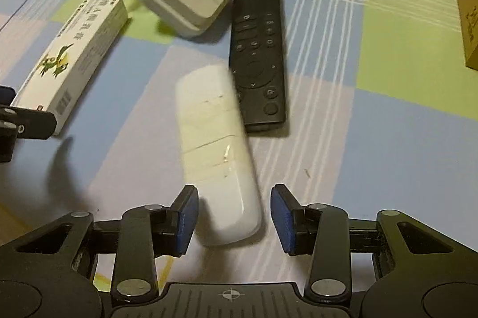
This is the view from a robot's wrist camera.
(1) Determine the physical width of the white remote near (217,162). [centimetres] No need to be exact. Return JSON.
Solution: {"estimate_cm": 4}
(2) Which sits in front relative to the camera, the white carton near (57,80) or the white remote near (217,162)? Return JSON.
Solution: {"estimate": "white remote"}
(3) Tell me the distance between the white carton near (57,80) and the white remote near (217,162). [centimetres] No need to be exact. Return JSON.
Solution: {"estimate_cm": 13}
